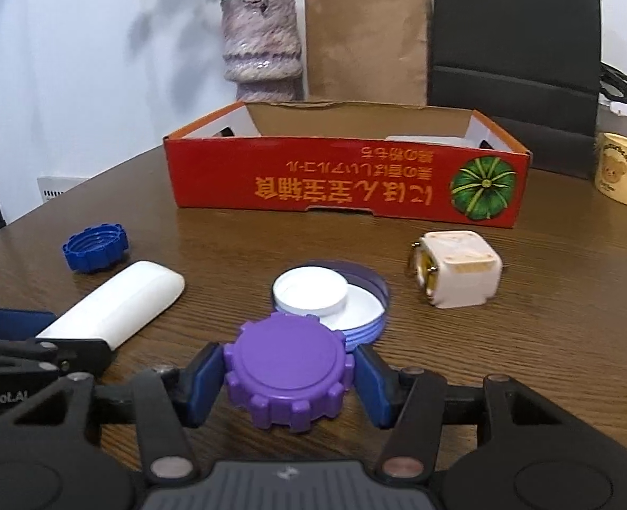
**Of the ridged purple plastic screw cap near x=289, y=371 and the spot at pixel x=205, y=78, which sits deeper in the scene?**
The spot at pixel x=205, y=78 is the farther one.

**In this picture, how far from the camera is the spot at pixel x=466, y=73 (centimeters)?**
Estimated at 47.9cm.

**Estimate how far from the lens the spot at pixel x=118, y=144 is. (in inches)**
I'd say 35.2in.

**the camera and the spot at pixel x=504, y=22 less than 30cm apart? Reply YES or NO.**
NO

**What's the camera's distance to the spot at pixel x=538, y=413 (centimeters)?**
7.3cm, roughly.

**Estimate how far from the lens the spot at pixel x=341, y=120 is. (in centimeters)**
Roughly 51.8cm.

